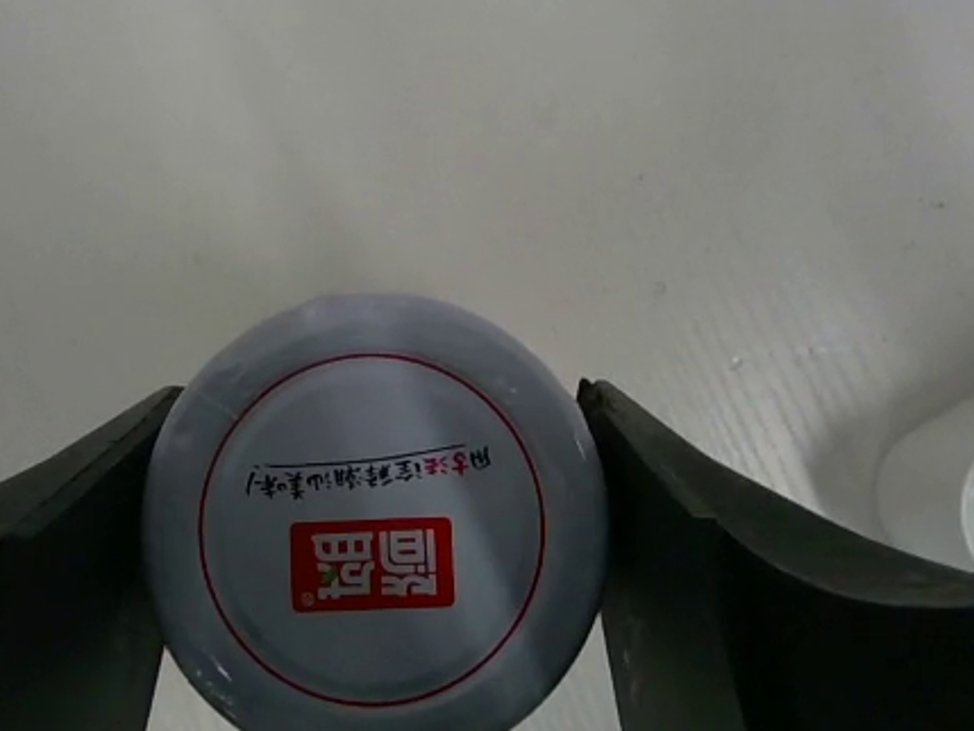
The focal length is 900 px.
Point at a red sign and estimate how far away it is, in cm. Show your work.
Pixel: (348, 564)
Edges: (291, 568), (452, 561)
Span in the image = √((452 − 291)² + (568 − 561)²) = 161 px
True span ≈ 2.0 cm
Distance = focal length × true span ÷ span in the image = 900 × 2.0 ÷ 161 = 11.2 cm
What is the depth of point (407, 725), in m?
0.108
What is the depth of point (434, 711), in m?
0.108
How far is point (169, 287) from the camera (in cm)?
21.5
